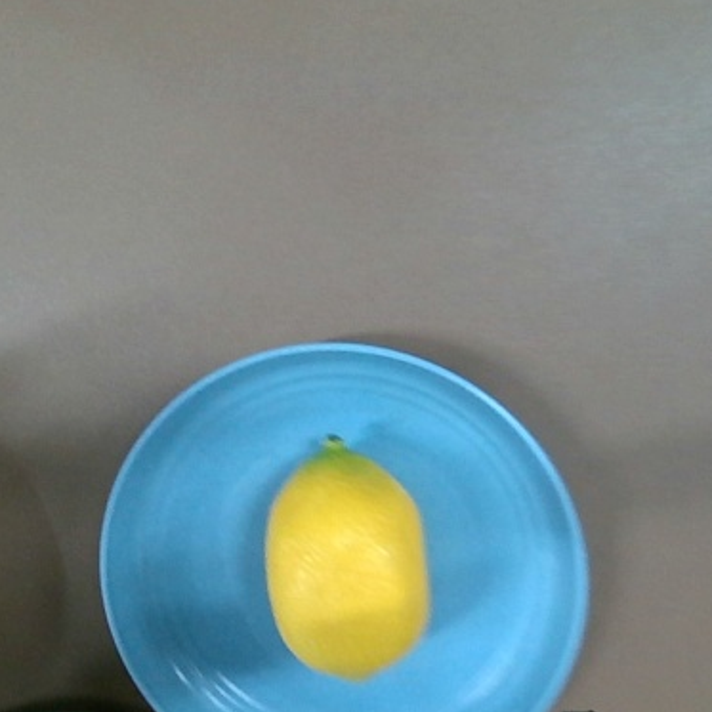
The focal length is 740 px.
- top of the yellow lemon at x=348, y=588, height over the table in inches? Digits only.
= 2.7
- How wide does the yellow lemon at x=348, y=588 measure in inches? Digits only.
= 2.2
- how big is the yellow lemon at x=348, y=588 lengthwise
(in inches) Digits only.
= 3.5
